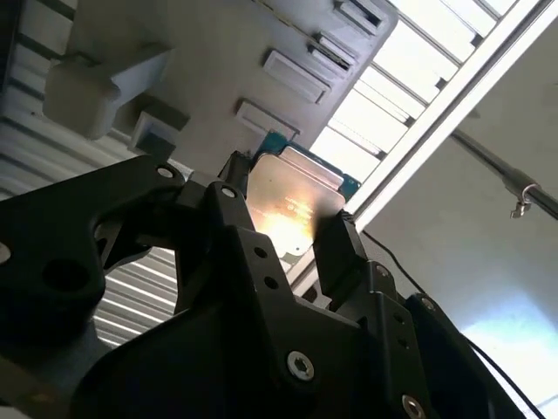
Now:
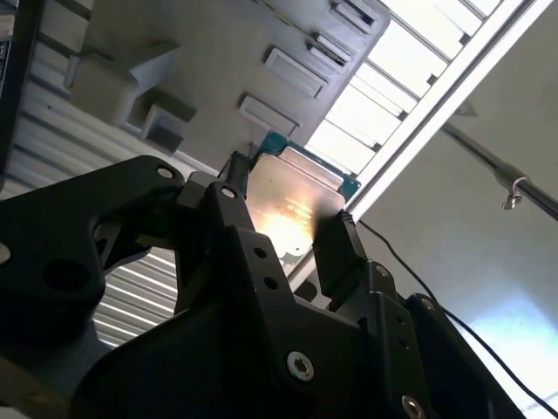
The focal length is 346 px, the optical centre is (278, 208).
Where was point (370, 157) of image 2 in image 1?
[375, 165]
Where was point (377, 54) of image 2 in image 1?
[383, 57]
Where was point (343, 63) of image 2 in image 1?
[347, 66]
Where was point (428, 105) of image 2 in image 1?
[437, 110]
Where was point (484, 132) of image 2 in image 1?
[486, 133]
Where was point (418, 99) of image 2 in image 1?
[427, 104]
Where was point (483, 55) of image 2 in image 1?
[497, 58]
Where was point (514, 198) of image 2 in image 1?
[524, 205]
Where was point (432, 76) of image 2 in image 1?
[442, 80]
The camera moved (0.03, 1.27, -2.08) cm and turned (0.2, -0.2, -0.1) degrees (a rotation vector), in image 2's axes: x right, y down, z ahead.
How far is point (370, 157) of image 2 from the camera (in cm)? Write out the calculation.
In image 1: (375, 165)
Lens distortion: small
Without the rotation = (375, 165) rotated by (-0.2, 0.2, 0.1) degrees = (376, 166)
Shift in y = 166 − 157 = 9 px, too small to triangulate
Depth ≈ 36.2 cm
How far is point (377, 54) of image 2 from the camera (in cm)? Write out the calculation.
In image 1: (383, 57)
Lens distortion: small
Without the rotation = (383, 57) rotated by (-0.2, 0.2, 0.1) degrees = (384, 58)
Shift in x = 384 − 377 = 7 px, too small to triangulate
Depth ≈ 31.0 cm
